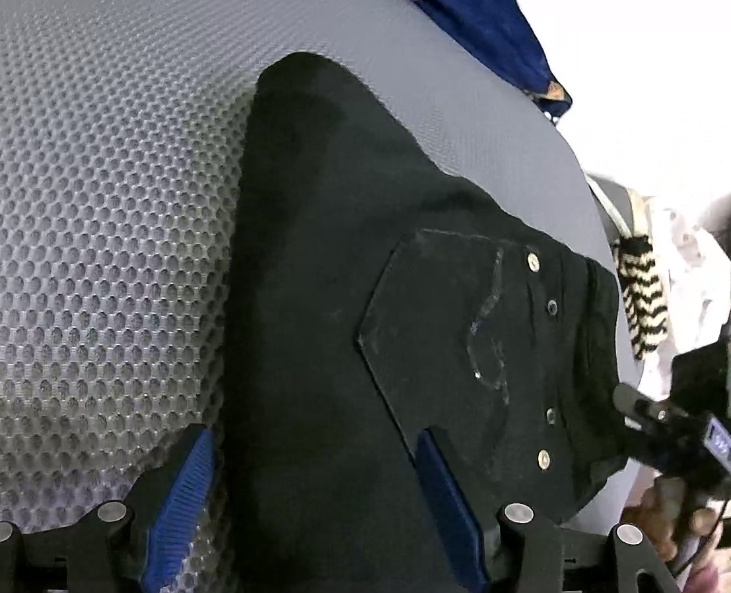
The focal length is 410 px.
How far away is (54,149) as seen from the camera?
4.15 inches

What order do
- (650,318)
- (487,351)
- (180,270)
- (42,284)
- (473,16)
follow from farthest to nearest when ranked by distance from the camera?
(650,318)
(473,16)
(487,351)
(180,270)
(42,284)

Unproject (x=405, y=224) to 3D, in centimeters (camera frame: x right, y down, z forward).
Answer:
(1.6, -2.9, 16.4)

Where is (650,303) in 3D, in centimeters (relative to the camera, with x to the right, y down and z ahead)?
(66.1, 0.2, 76.7)

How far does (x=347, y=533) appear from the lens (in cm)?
11.4

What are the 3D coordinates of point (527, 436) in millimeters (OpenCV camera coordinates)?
(86, 70, 190)

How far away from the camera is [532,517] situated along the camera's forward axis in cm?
7.1

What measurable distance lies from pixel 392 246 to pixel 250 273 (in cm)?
6.0

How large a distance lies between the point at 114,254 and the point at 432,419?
0.13 meters

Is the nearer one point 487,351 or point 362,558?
point 362,558

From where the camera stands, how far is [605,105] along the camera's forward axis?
648 millimetres

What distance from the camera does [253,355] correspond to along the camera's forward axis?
4.57 inches

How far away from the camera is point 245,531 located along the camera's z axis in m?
0.10

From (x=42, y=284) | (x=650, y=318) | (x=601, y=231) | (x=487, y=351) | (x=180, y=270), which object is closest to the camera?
(x=42, y=284)

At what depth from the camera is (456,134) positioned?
1.016 ft

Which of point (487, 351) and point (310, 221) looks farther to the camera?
point (487, 351)

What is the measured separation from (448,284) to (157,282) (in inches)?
4.58

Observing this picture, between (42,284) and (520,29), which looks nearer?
(42,284)

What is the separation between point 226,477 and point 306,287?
6.8 centimetres

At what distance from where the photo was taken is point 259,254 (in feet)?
0.41

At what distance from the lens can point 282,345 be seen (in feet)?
0.40

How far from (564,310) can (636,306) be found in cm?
70.6

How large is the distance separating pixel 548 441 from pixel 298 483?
0.504 feet
